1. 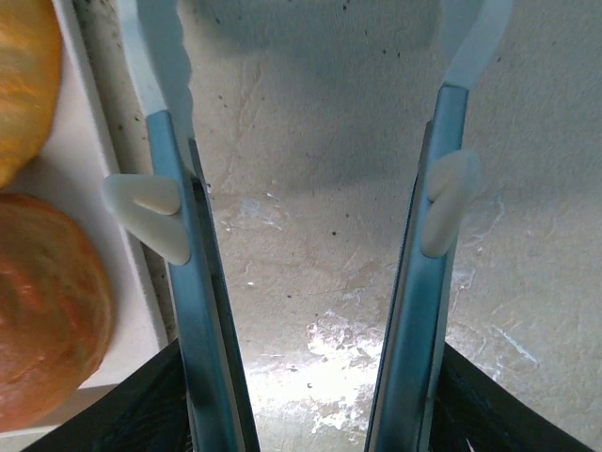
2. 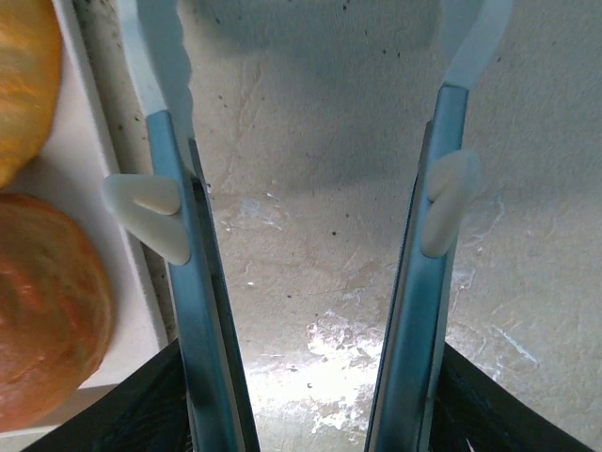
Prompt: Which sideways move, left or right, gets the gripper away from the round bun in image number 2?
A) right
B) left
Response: A

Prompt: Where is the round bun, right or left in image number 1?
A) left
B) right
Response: A

